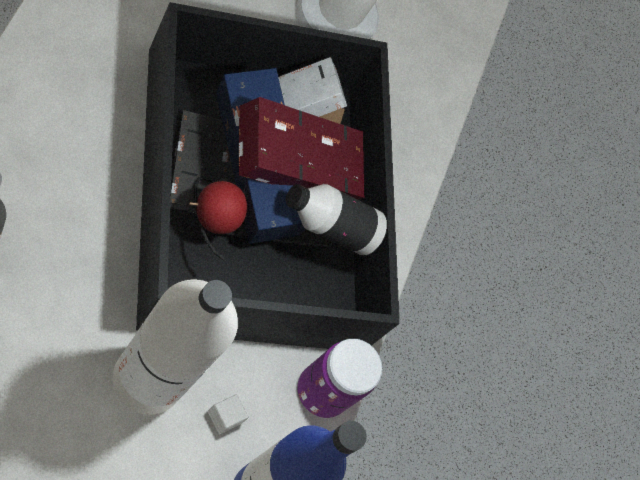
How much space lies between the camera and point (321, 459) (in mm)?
1243

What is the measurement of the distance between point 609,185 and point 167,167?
1504mm

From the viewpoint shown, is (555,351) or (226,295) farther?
(555,351)

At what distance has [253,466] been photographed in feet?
4.530

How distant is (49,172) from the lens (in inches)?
59.80

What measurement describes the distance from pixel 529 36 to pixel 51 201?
5.160 ft

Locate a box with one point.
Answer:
(298, 148)

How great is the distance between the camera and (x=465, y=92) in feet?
5.894

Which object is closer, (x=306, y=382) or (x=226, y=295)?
(x=226, y=295)

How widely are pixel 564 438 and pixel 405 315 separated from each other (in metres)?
0.404

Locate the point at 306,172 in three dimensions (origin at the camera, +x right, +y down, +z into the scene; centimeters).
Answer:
(-1.7, -8.3, 148.9)

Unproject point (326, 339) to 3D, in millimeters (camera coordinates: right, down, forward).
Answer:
(8, 126, 1525)

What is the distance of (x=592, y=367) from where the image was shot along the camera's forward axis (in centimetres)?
250.0

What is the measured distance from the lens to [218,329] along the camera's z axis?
1227mm

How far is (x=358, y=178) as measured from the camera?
155.3cm

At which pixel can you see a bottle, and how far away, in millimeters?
(175,345), 1236 millimeters

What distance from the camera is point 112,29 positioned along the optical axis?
64.10 inches

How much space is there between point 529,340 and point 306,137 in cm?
111.8

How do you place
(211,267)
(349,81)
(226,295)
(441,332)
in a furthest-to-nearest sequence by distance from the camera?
(441,332)
(349,81)
(211,267)
(226,295)
